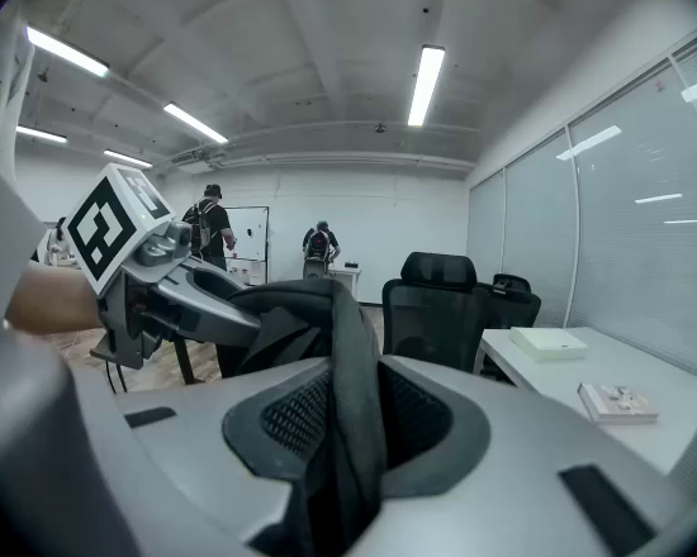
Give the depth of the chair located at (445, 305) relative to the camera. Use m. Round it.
around 0.8 m
